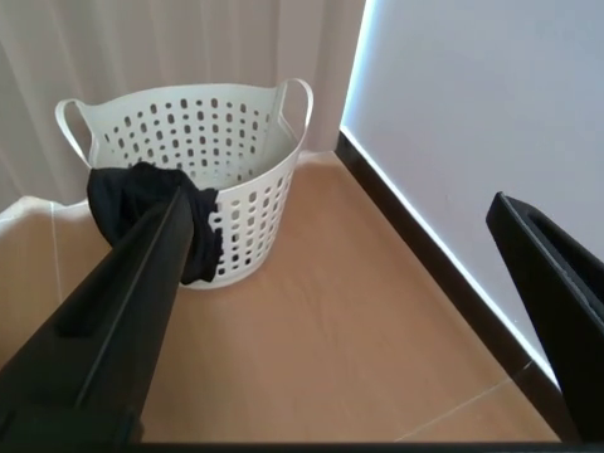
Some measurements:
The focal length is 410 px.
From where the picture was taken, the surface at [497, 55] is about 72.6 centimeters away.
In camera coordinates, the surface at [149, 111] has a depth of 92.2 centimeters.
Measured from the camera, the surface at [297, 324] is 90.6 centimeters away.
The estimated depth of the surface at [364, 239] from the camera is 109.8 centimeters.
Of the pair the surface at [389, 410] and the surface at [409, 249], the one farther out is the surface at [409, 249].
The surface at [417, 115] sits 95.4 centimeters from the camera.
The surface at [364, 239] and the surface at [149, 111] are 61.7 centimeters apart.
